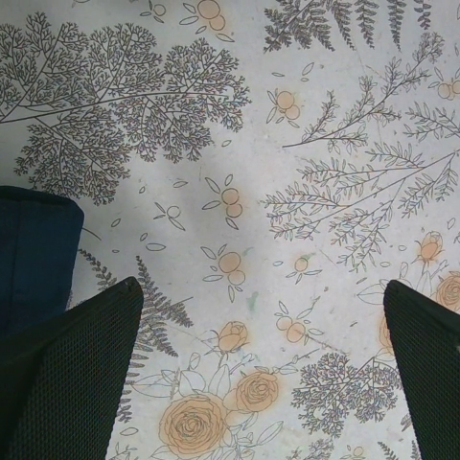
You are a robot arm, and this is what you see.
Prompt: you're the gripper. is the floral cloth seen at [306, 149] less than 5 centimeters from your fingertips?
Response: No.

